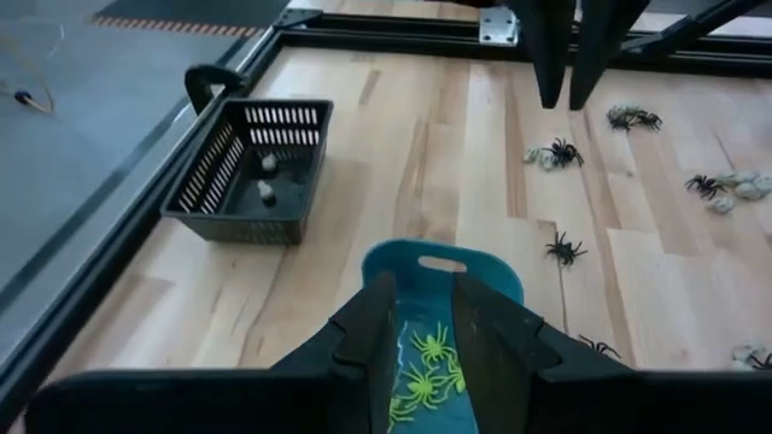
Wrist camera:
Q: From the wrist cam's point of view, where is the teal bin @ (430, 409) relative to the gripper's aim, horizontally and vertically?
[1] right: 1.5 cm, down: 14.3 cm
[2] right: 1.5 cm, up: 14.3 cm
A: 1
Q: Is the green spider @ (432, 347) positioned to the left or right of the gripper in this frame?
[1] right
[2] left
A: 1
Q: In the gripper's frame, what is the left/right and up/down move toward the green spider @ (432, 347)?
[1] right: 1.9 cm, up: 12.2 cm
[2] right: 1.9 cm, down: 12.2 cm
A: 2
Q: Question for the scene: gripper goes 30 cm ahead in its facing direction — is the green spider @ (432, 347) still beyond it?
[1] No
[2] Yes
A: 1
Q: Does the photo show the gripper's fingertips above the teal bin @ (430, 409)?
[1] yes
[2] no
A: 1
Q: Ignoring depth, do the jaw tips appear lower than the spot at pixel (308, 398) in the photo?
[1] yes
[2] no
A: 2
